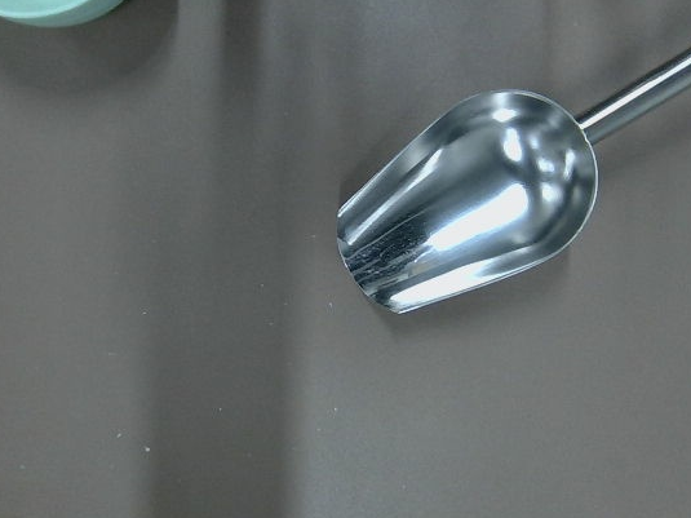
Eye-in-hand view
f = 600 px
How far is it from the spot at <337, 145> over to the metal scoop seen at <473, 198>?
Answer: About 9.0 cm.
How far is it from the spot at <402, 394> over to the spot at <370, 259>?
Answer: About 8.5 cm.
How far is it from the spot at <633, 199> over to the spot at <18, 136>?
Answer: About 38.2 cm.
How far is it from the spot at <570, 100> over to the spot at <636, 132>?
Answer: About 4.4 cm.
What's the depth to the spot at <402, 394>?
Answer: About 36.2 cm.
